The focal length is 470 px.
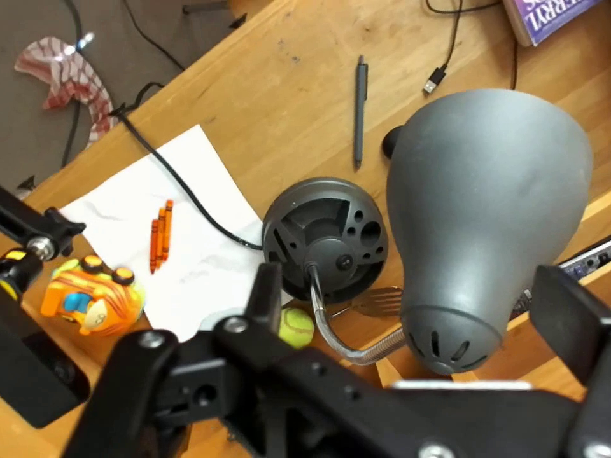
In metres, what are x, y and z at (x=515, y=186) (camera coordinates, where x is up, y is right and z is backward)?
(0.022, 0.109, -0.240)

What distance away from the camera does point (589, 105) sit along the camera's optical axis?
60.0 centimetres

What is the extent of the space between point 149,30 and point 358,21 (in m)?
0.850

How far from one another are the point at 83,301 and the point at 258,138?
0.312m

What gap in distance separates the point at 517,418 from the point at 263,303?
0.223 feet

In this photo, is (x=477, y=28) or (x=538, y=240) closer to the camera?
(x=538, y=240)

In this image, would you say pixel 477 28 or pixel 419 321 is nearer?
pixel 419 321

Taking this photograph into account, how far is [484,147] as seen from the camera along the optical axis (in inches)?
9.70

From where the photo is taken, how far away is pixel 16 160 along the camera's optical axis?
1.310m

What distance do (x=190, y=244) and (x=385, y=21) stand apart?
37.8cm

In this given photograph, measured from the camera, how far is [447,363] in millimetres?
234

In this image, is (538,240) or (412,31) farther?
(412,31)

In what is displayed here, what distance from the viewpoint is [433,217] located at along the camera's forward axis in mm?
252

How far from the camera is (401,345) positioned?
35.4 cm

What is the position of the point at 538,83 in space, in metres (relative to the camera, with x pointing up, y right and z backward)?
(0.185, 0.295, -0.586)

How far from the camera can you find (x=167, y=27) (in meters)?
1.212

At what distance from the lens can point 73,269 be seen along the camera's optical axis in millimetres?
623

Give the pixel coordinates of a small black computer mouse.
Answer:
(392,141)
